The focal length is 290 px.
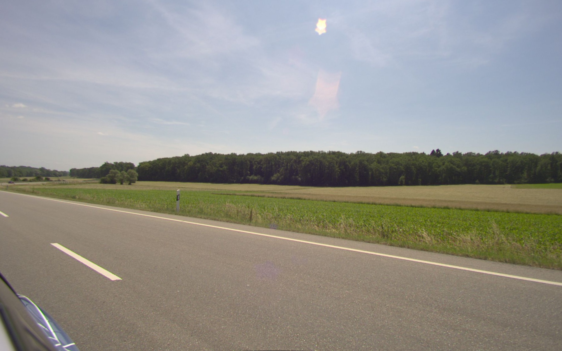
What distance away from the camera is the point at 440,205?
176 ft

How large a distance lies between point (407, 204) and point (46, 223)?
56.8 metres

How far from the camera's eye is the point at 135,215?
12667mm

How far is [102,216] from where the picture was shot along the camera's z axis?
12.3 meters

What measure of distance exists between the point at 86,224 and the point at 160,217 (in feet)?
8.24

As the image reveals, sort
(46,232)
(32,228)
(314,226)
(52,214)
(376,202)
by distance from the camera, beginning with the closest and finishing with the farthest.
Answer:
(46,232) → (32,228) → (52,214) → (314,226) → (376,202)

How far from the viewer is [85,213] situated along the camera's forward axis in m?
13.5

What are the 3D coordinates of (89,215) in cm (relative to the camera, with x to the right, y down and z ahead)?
(-814, 174, 1268)

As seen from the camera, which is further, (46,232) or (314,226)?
(314,226)

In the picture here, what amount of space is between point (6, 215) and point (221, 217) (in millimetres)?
9464

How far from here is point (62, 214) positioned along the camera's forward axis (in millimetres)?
13203

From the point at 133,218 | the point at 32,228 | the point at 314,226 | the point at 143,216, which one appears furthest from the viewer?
the point at 314,226

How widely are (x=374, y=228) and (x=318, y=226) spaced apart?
337cm

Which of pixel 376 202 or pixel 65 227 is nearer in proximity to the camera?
pixel 65 227

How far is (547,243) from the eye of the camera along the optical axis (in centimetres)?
1255

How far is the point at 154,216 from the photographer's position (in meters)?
12.3

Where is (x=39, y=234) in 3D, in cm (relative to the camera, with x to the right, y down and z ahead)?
(-663, 162, 817)

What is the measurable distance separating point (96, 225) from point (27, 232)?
1736mm

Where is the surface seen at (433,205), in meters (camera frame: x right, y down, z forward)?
(28.67, 5.50, 53.33)

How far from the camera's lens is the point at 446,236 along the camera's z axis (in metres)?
13.0

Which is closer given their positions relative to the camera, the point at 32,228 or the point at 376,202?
the point at 32,228

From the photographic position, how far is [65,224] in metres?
9.99

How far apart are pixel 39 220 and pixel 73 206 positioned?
773 cm
